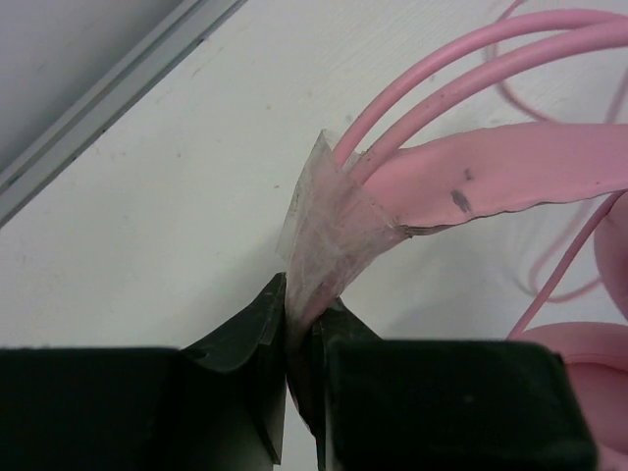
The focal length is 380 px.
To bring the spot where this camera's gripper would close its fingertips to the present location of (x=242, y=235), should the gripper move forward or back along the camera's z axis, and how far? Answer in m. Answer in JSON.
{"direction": "forward", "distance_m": 0.254}

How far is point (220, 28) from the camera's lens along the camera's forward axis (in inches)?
15.67

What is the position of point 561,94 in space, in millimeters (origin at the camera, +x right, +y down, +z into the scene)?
(236, -141, 365)

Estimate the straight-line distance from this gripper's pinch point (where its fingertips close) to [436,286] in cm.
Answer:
26.9

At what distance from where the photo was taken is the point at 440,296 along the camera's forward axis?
1.264 ft

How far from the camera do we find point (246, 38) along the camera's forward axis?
0.395 m

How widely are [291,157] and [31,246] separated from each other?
31.4 cm

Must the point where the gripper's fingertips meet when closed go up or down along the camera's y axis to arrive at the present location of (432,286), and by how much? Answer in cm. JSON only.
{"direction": "down", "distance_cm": 2.9}

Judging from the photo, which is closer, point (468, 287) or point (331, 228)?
point (331, 228)

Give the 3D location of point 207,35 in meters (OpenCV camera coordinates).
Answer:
(-0.117, -0.221, 0.409)

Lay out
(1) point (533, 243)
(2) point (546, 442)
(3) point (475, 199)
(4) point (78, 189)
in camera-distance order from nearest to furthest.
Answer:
1. (2) point (546, 442)
2. (3) point (475, 199)
3. (1) point (533, 243)
4. (4) point (78, 189)

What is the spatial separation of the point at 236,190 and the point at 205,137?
6.6cm

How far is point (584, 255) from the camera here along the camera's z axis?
0.370 meters

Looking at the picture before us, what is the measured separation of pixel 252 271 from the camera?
404mm

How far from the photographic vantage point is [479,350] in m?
0.034

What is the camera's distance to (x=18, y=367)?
3.4 centimetres

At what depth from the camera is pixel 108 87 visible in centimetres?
42.8

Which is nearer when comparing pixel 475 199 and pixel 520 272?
pixel 475 199

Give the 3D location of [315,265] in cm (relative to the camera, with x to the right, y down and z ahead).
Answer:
(0.0, 0.7, 11.0)

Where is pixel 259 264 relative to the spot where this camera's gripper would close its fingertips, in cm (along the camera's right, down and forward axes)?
(-5.4, 0.8, 25.3)

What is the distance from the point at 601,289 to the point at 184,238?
42.4 cm

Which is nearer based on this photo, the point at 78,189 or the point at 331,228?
the point at 331,228

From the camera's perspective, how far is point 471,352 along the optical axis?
0.111 ft

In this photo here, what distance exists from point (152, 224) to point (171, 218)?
0.073 feet

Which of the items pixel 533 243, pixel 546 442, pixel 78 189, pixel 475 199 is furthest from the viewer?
pixel 78 189

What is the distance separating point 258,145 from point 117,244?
0.625 feet

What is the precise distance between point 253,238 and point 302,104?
0.147 m
